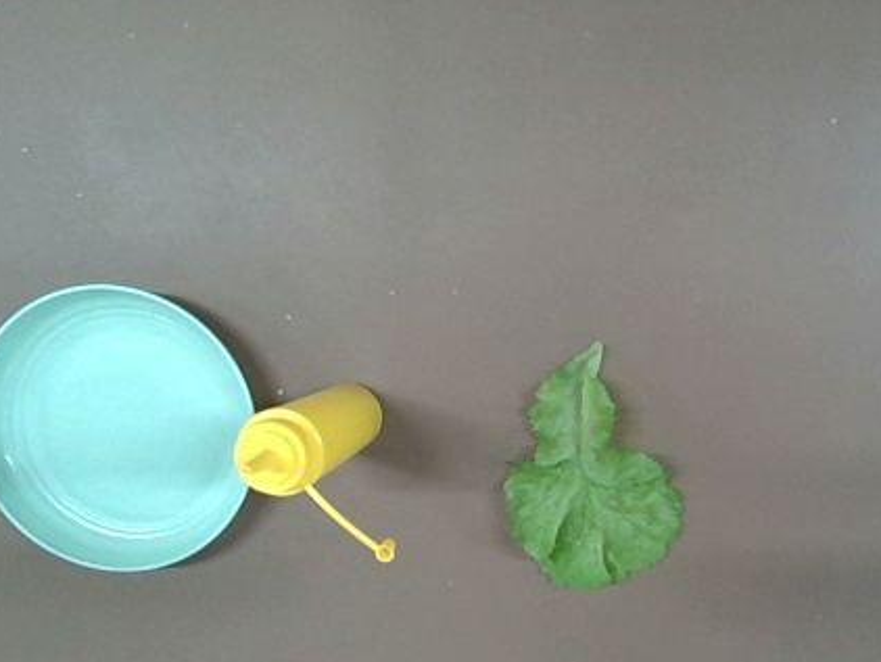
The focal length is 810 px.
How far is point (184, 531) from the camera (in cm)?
56.3
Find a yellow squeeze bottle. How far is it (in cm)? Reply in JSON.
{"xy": [301, 437], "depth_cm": 42.0}
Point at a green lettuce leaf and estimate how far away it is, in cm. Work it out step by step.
Pixel: (593, 508)
Edges: (536, 399), (628, 575)
Span in pixels = sqrt((628 - 536)^2 + (575 - 399)^2) = 199 px
Real span: about 14.1 cm
Depth = focal length * real span / span in pixels = 810 * 14.1 / 199 = 57.4 cm
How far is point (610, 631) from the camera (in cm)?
58.5
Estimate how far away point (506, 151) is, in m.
0.54
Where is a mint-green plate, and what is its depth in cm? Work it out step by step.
Pixel: (107, 410)
Edges: (97, 567), (120, 286)
Span in pixels = sqrt((120 - 97)^2 + (567 - 286)^2) = 282 px
Real span: about 19.6 cm
Depth = focal length * real span / span in pixels = 810 * 19.6 / 282 = 56.3 cm
